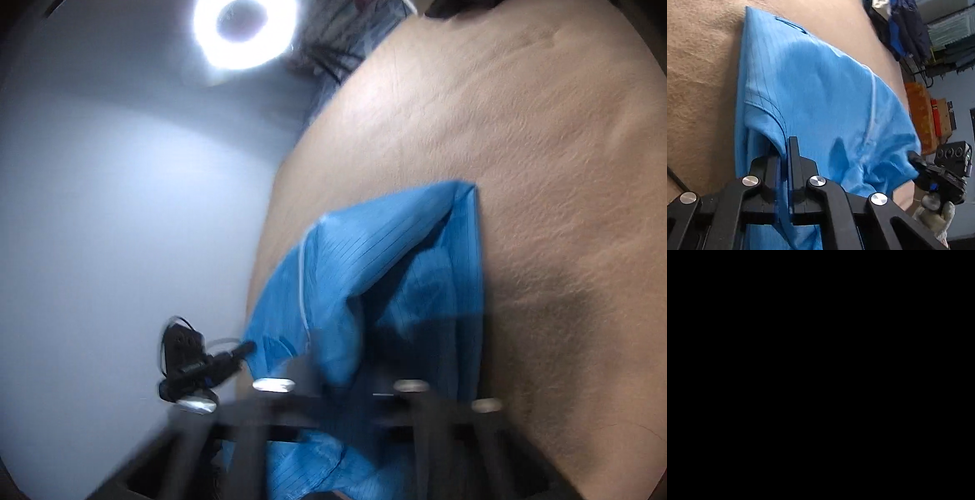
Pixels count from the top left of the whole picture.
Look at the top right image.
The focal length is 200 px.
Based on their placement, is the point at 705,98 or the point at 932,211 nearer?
the point at 705,98

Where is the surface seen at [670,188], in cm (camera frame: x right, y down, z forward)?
(-9.6, 4.9, 10.0)

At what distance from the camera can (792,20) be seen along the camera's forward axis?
0.243 metres

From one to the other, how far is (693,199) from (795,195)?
42mm

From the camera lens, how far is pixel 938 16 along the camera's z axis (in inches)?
81.24

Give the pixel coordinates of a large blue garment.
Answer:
[820,94]

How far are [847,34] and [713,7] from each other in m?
0.301

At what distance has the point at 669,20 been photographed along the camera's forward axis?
0.106 metres

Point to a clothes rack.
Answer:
(958,42)

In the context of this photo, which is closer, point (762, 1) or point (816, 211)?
point (816, 211)

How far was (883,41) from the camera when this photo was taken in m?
0.590

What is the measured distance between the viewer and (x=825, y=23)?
319 mm

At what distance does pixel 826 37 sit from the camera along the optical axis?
30.7 cm

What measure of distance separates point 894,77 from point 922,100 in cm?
142.1

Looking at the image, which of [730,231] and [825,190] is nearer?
[730,231]

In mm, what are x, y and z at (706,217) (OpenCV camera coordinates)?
(-41, 39, 61)

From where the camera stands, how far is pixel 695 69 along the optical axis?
0.413 ft

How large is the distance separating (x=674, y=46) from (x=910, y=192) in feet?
2.303

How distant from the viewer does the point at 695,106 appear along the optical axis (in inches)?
4.89
